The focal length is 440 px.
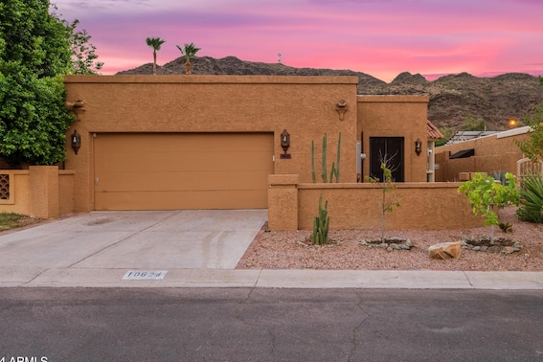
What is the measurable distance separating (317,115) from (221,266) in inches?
318

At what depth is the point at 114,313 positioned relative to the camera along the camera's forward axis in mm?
5418

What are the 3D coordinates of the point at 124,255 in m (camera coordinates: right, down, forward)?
(-2.75, 1.38, 8.37)

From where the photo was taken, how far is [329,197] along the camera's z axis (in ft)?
35.5

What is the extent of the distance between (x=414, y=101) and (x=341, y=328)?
12922 mm

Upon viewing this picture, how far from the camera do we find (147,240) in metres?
9.67

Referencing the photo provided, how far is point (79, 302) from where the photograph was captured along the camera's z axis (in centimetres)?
591

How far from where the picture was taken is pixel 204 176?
1473 centimetres

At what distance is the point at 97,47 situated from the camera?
83.3 feet

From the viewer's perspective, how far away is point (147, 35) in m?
37.0

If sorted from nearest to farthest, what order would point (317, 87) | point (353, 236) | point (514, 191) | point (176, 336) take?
point (176, 336) < point (514, 191) < point (353, 236) < point (317, 87)

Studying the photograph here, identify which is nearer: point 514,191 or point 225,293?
point 225,293

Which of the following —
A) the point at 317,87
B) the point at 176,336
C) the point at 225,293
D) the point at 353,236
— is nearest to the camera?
the point at 176,336

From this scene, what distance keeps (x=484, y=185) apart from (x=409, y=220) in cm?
280

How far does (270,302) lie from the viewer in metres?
5.81

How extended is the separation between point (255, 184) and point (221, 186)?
1110 millimetres

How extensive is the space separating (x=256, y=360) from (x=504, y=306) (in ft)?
11.1

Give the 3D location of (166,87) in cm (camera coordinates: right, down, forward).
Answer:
(-338, -301, 1433)

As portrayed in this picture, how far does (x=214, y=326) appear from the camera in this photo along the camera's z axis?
4.98 meters

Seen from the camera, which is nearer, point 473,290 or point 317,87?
point 473,290

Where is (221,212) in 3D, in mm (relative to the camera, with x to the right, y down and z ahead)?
(-1587, 993, 14226)

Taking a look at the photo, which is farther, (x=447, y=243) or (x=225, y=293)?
(x=447, y=243)

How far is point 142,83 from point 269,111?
418 centimetres
